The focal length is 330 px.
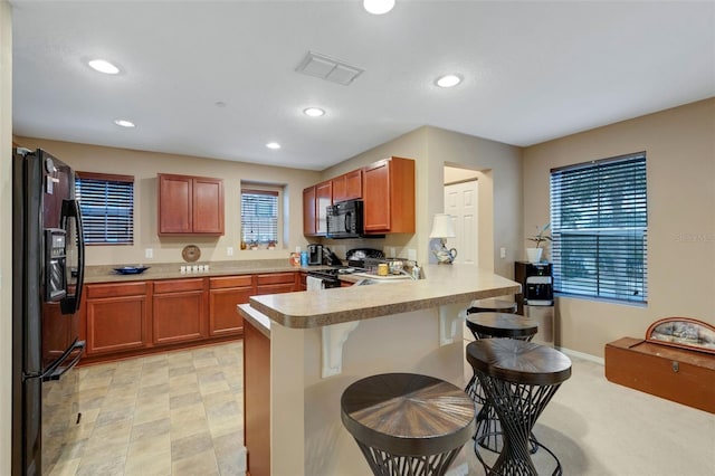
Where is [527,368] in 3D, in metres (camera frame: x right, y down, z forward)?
(0.74, 0.57, 1.44)

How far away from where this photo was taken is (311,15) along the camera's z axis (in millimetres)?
1734

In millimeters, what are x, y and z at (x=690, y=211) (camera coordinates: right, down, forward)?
(2903, -229, 2865)

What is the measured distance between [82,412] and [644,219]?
5136mm

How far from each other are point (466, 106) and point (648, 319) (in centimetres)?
265

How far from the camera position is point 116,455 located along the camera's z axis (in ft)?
6.59

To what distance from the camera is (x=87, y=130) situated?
3.46 metres

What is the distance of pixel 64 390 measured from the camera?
1.93 m

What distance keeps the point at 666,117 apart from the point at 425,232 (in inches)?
94.1

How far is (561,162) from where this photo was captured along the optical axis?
3803 mm

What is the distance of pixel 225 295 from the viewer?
419cm

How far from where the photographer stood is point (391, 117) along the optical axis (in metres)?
3.17

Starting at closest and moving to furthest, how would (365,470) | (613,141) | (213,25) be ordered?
1. (365,470)
2. (213,25)
3. (613,141)

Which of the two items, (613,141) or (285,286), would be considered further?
(285,286)

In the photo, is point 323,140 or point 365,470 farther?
point 323,140

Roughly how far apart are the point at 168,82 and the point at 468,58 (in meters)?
2.15

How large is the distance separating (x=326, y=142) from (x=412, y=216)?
141cm

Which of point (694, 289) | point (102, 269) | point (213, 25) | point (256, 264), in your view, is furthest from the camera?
point (256, 264)

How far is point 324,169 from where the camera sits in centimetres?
549

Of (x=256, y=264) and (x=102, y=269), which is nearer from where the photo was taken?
(x=102, y=269)

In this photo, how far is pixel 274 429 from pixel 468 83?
2.54 meters

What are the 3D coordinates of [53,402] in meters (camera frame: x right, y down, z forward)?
(-1.67, 0.90, 1.80)

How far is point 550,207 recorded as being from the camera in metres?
3.94
